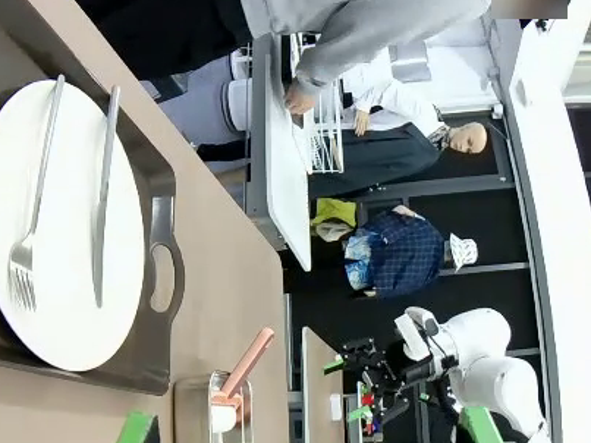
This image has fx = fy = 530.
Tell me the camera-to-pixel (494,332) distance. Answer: Depth: 88.7 centimetres.
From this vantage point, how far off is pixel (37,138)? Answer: Estimated at 40.6 centimetres.
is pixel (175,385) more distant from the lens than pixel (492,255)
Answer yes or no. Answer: no
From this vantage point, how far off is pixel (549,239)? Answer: The camera is 372.7 centimetres from pixel (549,239).
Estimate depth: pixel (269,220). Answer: 142.3 centimetres, roughly.
